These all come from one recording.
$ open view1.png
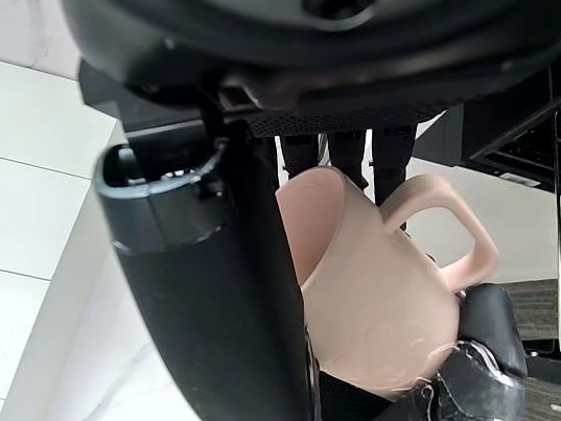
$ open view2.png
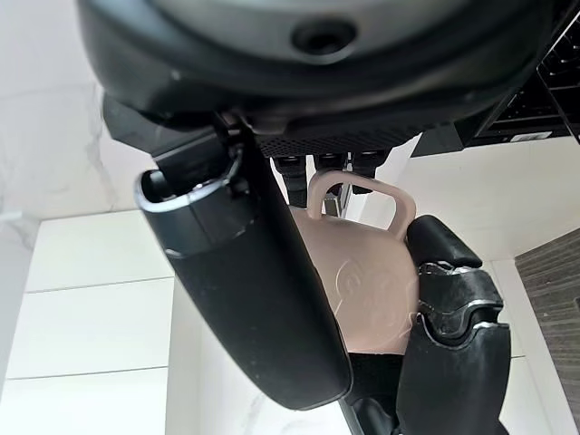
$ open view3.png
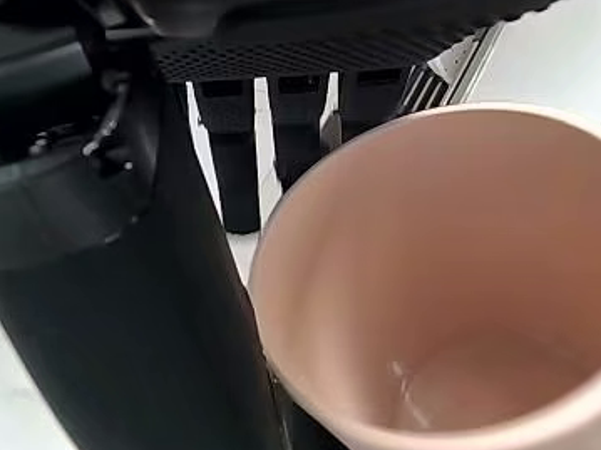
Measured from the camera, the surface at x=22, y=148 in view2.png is 0.789 m away.
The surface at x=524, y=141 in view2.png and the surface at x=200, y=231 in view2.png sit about 0.552 m from each other.
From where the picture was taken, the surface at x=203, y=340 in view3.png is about 0.078 m away.
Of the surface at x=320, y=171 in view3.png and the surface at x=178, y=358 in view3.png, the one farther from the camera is the surface at x=320, y=171 in view3.png.
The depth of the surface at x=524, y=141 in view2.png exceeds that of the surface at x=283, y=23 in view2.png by 0.389 m.
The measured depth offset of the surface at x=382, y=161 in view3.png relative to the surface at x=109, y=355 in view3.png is 0.054 m.
